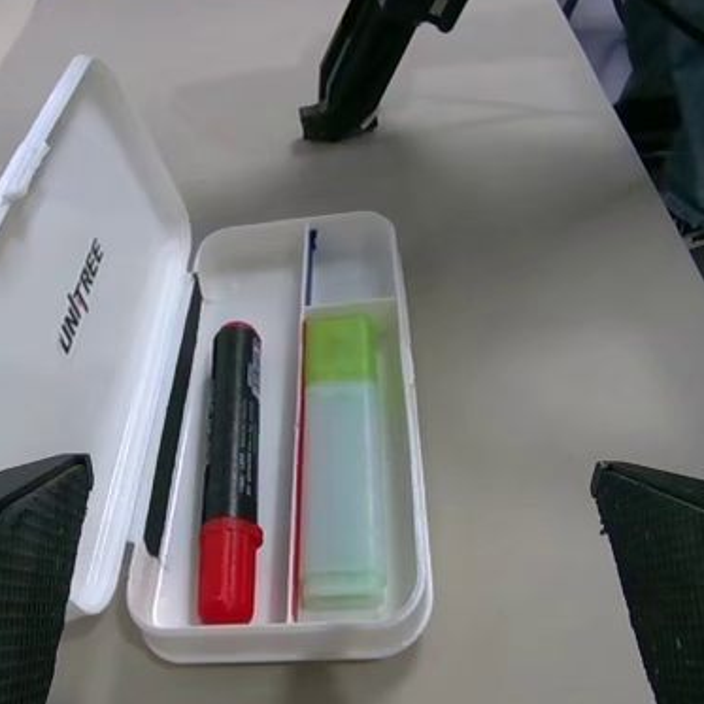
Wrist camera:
### Find the distance between the red marker and the camera. Answer in m. A rough figure will do. Digits only.
0.24

